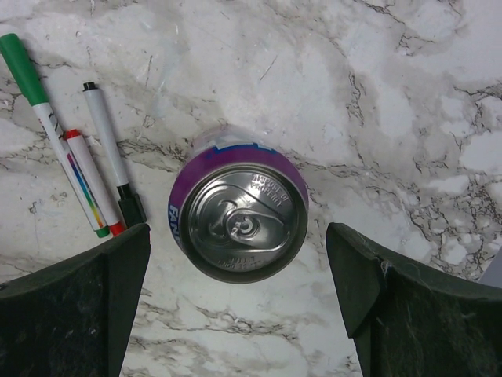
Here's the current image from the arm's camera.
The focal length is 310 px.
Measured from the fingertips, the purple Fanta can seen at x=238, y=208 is 2.6 centimeters away.
